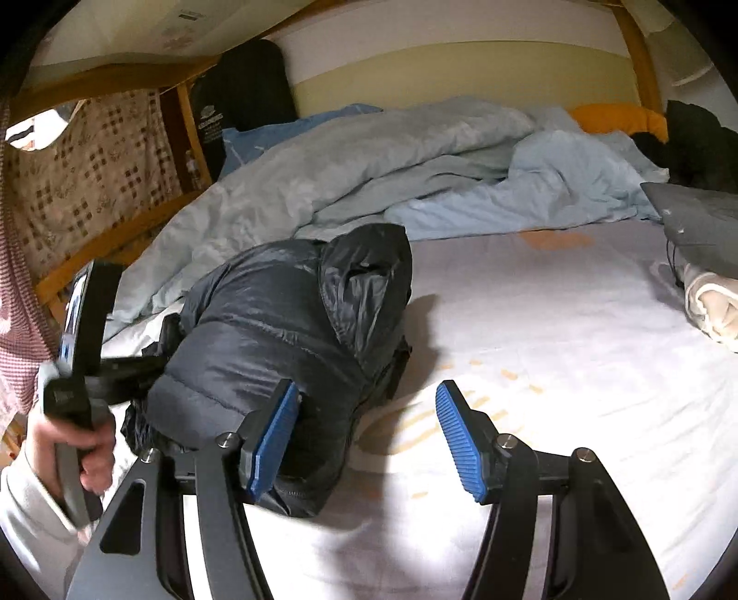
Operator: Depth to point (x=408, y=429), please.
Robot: Its depth is about 0.201 meters.
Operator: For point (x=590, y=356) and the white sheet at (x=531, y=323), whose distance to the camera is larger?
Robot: The white sheet at (x=531, y=323).
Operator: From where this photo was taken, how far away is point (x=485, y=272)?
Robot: It's roughly 0.376 meters from the lens.
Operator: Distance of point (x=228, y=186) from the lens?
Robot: That's 0.667 meters.
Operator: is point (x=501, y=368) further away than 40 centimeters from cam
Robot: No.
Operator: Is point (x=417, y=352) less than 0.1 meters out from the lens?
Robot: No.
